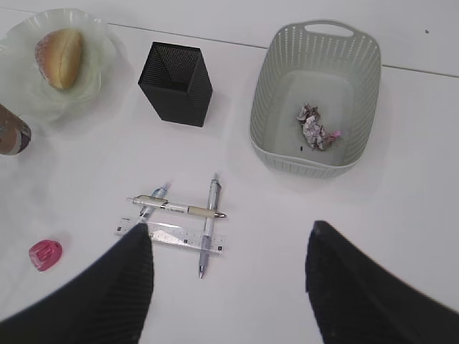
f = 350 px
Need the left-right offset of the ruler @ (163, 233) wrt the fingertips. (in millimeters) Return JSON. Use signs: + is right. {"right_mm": -88}
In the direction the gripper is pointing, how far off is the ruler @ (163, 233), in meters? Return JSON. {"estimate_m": 0.322}
